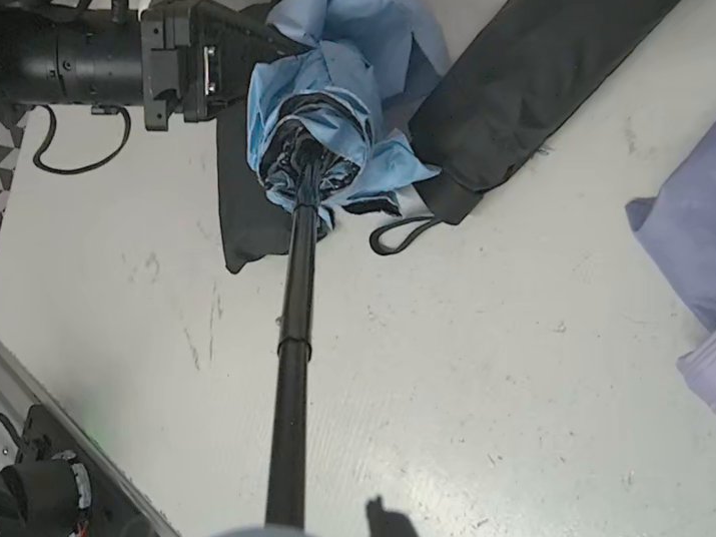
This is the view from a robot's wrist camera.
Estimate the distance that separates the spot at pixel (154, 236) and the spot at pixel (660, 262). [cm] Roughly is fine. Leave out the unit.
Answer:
36
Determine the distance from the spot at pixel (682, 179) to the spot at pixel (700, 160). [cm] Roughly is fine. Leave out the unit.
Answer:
1
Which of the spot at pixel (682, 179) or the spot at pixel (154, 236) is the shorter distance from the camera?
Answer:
spot at pixel (682, 179)
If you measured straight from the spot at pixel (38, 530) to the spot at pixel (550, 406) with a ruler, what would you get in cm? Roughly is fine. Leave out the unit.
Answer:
40
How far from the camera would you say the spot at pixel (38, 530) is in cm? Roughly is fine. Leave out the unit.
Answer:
52
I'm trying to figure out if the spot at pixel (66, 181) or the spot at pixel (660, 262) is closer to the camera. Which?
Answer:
spot at pixel (660, 262)
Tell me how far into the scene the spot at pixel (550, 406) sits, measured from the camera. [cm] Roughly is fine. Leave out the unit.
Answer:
37
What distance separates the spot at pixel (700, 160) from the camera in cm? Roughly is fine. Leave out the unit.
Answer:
32
